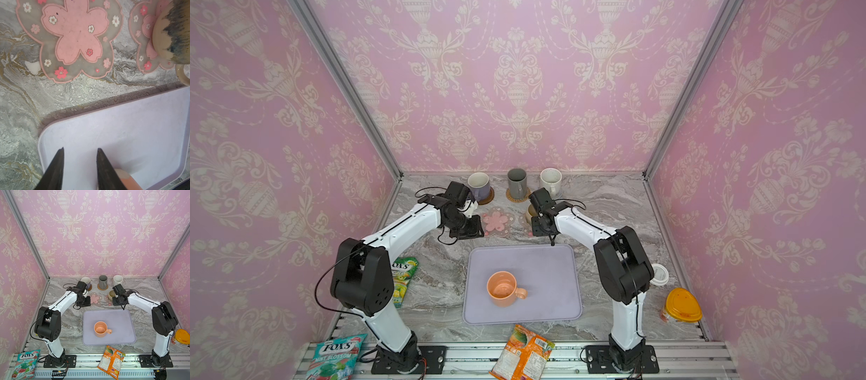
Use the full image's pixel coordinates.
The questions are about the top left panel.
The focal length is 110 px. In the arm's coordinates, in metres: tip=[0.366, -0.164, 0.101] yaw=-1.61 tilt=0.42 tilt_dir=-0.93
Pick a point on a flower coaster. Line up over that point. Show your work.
Flower coaster: at (143, 32)
Spot straight below the gripper: (63, 117)
Gap right in the picture ≈ 0.154 m
Gap up in the picture ≈ 0.129 m
Picture right, in the arm's axes = (cos(yaw), sin(yaw)) = (cos(-1.61), sin(-1.61)) = (-0.039, -0.999)
Picture up, in the arm's axes = (-sin(yaw), cos(yaw)) = (0.999, -0.039)
Move = gap right × picture right + gap up × picture up = 0.154 × (-0.039, -0.999) + 0.129 × (0.999, -0.039) = (0.123, -0.159) m
Goal = tip + move = (0.366, -0.164) + (0.123, -0.159) = (0.489, -0.323) m
Length of the move = √(0.123² + (-0.159)²) = 0.201 m
Lined up before moving (within 0.02 m)? 0.201 ≥ 0.02, so no
